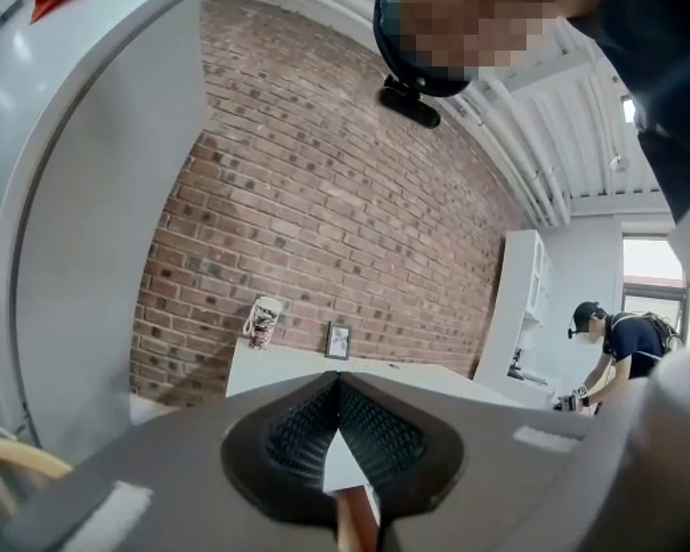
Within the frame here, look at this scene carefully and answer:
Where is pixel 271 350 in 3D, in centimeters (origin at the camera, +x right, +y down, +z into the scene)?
(-26.1, 26.9, 66.9)

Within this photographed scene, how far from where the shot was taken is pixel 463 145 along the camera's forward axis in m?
1.205

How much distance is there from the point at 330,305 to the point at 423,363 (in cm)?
71.4

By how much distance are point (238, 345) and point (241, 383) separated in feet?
0.766

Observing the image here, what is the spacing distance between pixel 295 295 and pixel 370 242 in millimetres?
402

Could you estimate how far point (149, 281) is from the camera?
0.520 metres

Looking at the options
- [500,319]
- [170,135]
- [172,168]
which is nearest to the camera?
[170,135]

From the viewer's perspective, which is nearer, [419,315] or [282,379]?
[282,379]

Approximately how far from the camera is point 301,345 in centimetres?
78.2

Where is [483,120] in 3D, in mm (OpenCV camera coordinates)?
(1011, -1123, 1086)

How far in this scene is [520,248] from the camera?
130.2 cm

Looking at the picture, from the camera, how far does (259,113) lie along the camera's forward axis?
63.4cm

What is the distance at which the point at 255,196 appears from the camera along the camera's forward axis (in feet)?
2.190

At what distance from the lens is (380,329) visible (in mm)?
954

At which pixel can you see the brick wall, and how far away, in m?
(307, 208), 0.757 m

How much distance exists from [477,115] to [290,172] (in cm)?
141.3

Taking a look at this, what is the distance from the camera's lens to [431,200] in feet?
3.463

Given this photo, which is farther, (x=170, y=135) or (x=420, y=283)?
(x=420, y=283)
